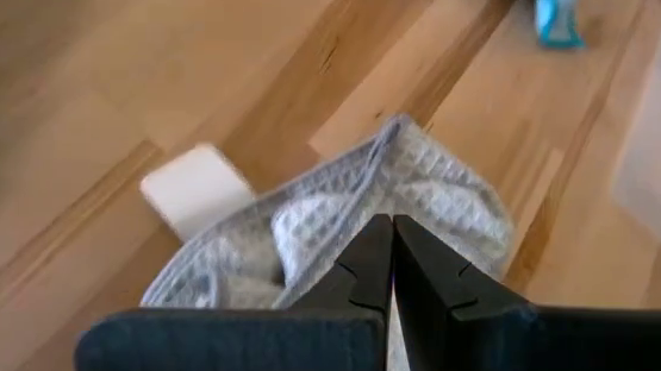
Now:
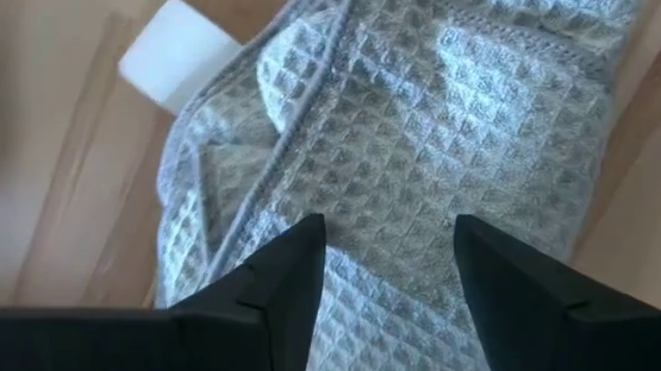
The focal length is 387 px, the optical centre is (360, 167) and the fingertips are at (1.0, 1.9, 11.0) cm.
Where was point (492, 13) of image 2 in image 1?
[437, 223]
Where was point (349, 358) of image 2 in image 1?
out of view
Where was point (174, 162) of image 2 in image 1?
[173, 279]
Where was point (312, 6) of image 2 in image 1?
[316, 184]
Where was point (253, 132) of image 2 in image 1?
[258, 268]
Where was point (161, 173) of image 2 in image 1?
[153, 286]
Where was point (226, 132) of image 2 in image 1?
[235, 262]
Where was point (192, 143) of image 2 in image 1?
[203, 265]
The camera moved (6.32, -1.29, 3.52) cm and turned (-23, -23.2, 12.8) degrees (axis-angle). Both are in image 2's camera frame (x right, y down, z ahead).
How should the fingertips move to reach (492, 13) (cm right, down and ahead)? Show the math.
Same point in image 1: (437, 223)
Lens distortion: small
Without the rotation = (437, 223) rotated by (23, 23.2, -12.8) degrees = (627, 15)
Disparity in x = 627 − 492 = 135 px
Pixels from centre = 627 − 360 = 267 px
Depth = (focal length × move right − pixels from centre × move ahead) ÷ disparity = (387 × 6.32 − 267 × 3.52) ÷ 135 = (2445.84 − 939.84) ÷ 135 = 1506 ÷ 135 = 11.2 cm
Right of the camera = (x − centre x) × depth ÷ focal length = (492 − 360) × 11.2 ÷ 387 = 3.8 cm
Down from the camera = (y − centre y) × depth ÷ focal length = (13 − 167) × 11.2 ÷ 387 = -4.5 cm
Offset = (right, down, depth) − fingertips = (3.8, -4.5, 11.2) − (1.0, 1.9, 11.0) = (2.8, -6.4, 0.2) cm
Between the fingers? no
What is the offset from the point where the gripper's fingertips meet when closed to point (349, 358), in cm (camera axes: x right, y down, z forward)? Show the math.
Same point in image 1: out of view, so can't triangulate
Depth ≈ 11.7 cm
Right of the camera = (x − centre x) × depth ÷ focal length = (349 − 360) × 11.7 ÷ 387 = -0.3 cm
Down from the camera = (y − centre y) × depth ÷ focal length = (358 − 167) × 11.7 ÷ 387 = 5.8 cm
Offset = (right, down, depth) − fingertips = (-0.3, 5.8, 11.7) − (1.0, 1.9, 11.0) = (-1.3, 3.9, 0.7) cm
Between the fingers? no
